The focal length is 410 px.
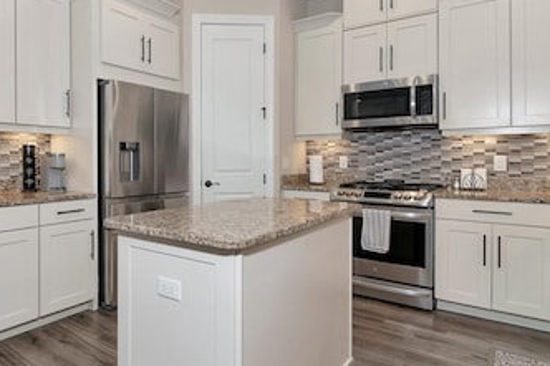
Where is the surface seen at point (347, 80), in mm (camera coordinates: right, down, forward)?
(608, -964, 4034)

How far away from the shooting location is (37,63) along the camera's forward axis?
2.76 m

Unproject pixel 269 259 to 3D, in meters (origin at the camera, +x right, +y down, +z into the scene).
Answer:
(-0.04, 0.29, 1.65)

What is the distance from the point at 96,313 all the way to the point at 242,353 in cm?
201

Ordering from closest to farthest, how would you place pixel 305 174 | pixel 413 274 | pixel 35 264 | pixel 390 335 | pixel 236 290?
pixel 236 290 < pixel 35 264 < pixel 390 335 < pixel 413 274 < pixel 305 174

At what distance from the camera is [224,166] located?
12.8 ft

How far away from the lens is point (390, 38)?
3857 millimetres

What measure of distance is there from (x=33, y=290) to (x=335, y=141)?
10.4 ft

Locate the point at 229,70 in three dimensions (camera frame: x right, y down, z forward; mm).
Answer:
(-461, -1070, 3848)

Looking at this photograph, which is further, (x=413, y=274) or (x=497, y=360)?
(x=413, y=274)

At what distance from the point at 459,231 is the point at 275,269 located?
2246 millimetres

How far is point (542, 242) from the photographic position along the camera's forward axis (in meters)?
3.28

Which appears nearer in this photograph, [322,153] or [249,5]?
[249,5]

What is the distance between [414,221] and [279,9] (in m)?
2.22

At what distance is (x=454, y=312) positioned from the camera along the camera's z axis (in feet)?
11.9

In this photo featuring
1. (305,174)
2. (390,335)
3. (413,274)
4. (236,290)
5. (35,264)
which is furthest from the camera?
(305,174)

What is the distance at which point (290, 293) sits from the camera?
1840 mm

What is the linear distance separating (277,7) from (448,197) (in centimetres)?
219

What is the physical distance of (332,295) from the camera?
2313 millimetres

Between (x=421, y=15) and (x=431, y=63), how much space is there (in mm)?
413

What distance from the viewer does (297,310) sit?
1.91 meters

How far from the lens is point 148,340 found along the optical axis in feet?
5.47
